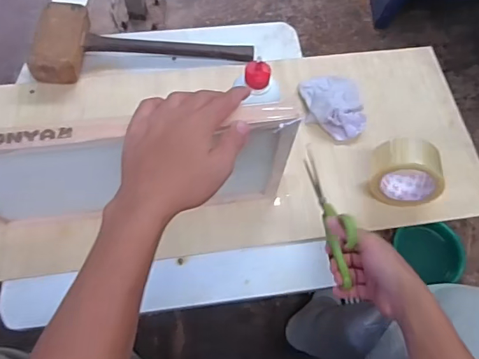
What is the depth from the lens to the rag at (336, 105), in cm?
77.3
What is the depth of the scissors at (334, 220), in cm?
64.1
